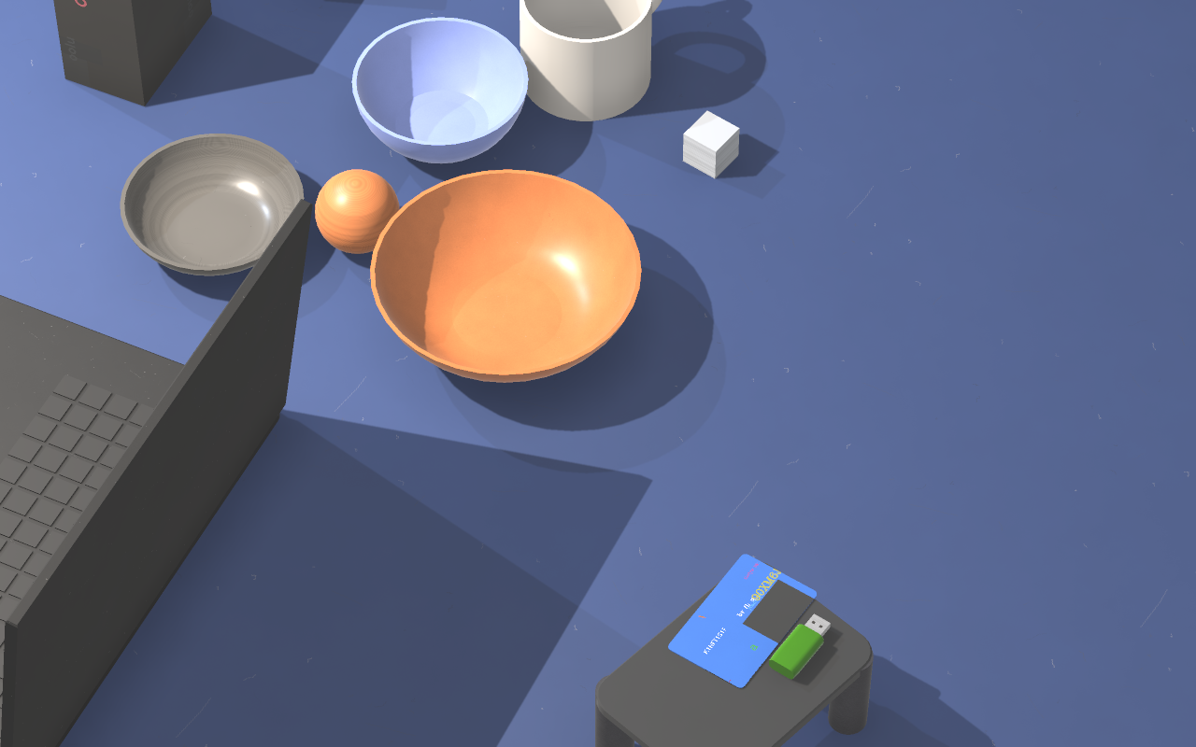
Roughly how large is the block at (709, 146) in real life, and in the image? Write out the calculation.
True span ≈ 3.8 cm
Opposite edges: (697, 168), (724, 120)
Apparent span = √((724 − 697)² + (168 − 120)²) = 55 px
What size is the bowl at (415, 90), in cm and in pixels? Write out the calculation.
True span ≈ 11.9 cm
Opposite edges: (352, 90), (526, 90)
Apparent span = 526 − 352 = 174 px
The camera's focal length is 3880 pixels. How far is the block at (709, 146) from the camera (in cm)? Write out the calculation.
Depth = focal length × true span / apparent span = 3880 × 3.8 / 55 = 268.1 cm
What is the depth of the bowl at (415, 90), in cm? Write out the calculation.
Depth = focal length × true span / apparent span = 3880 × 11.9 / 174 = 265.4 cm
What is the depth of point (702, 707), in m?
2.297
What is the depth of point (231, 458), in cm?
244.3
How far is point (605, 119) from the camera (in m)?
2.690
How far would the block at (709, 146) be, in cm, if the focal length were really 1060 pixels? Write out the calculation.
Depth = focal length × true span / apparent span = 1060 × 3.8 / 55 = 73.2 cm
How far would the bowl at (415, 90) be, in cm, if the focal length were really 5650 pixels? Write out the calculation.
Depth = focal length × true span / apparent span = 5650 × 11.9 / 174 = 386.4 cm
